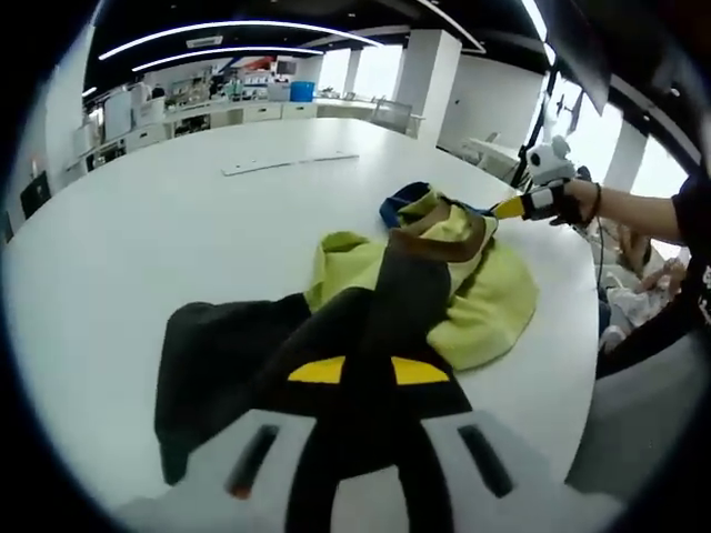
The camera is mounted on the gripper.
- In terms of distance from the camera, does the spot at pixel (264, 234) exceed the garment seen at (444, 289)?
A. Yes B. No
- A
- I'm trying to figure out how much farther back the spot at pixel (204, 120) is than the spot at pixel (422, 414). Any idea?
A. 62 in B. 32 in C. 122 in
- C
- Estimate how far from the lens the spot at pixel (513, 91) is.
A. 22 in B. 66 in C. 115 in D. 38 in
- C
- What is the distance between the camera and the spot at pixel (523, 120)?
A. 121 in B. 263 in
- A
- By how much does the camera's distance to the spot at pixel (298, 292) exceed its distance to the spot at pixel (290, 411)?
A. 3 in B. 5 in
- B
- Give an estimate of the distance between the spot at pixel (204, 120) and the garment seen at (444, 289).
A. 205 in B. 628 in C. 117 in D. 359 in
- A
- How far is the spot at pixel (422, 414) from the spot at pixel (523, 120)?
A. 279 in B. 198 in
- B
